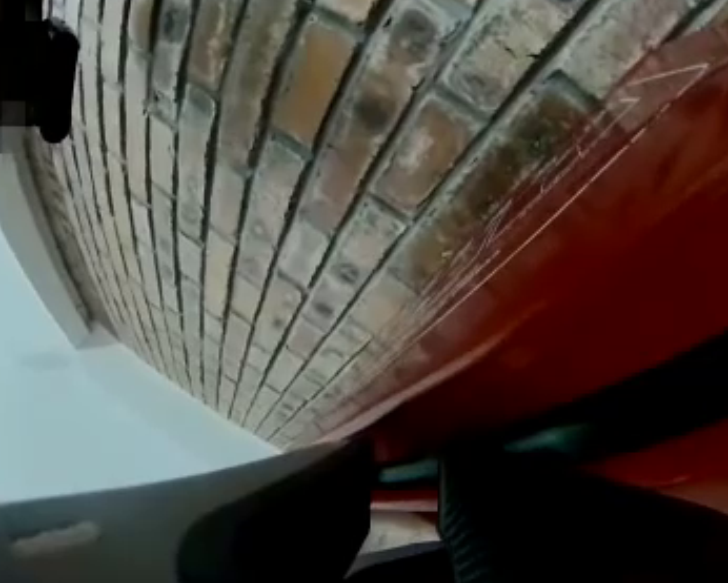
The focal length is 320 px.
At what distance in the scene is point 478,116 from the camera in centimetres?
21.5

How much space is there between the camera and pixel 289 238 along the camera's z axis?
1.272ft

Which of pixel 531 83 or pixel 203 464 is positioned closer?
pixel 531 83

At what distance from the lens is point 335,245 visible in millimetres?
365

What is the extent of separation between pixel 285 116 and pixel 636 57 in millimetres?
294

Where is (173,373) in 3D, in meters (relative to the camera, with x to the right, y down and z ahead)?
(-0.737, 0.311, 1.131)

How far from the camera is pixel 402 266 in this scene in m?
0.346

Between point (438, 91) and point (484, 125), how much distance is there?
4.4 centimetres

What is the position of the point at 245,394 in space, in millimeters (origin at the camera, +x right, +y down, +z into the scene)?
(-354, 301, 897)

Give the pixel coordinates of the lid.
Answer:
(718, 182)

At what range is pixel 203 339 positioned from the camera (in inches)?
29.12

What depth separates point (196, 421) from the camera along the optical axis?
1222mm

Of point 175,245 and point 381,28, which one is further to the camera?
point 175,245

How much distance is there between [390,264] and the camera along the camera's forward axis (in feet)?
1.155

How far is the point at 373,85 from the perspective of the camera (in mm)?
231

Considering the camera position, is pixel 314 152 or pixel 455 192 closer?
pixel 455 192

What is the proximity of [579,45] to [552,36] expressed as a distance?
0.065ft

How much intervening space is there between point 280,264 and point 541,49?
37.3 centimetres
